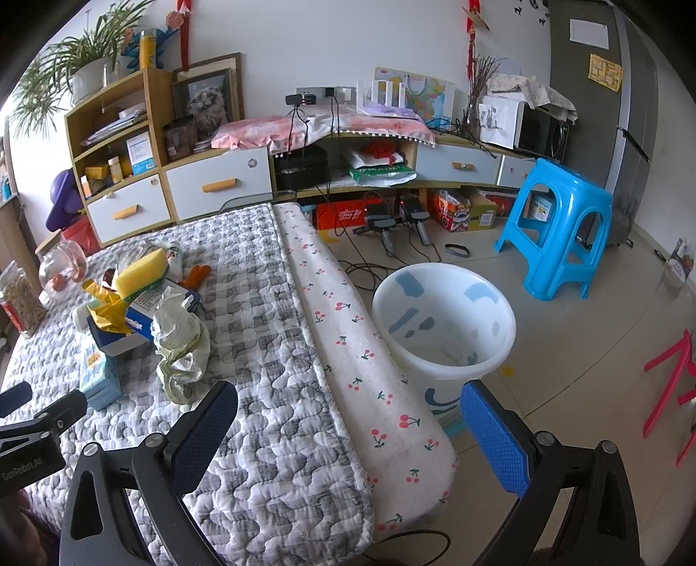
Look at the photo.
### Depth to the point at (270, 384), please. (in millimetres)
roughly 231 millimetres

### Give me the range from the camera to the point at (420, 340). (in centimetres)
roughly 47.4 centimetres

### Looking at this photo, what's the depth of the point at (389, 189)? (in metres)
roughly 1.080 metres

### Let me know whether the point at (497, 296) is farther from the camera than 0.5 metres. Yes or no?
no

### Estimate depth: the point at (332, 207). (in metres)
roughly 1.020 metres

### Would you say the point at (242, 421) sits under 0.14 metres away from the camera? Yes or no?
no

